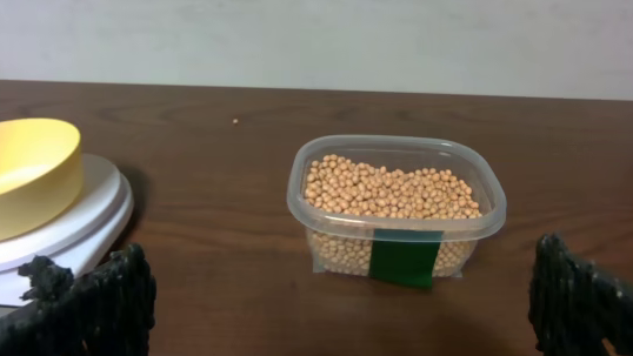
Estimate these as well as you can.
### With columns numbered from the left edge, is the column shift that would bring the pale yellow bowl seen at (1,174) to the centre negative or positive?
Positive

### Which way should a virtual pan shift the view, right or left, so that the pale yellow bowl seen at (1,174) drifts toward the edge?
Right

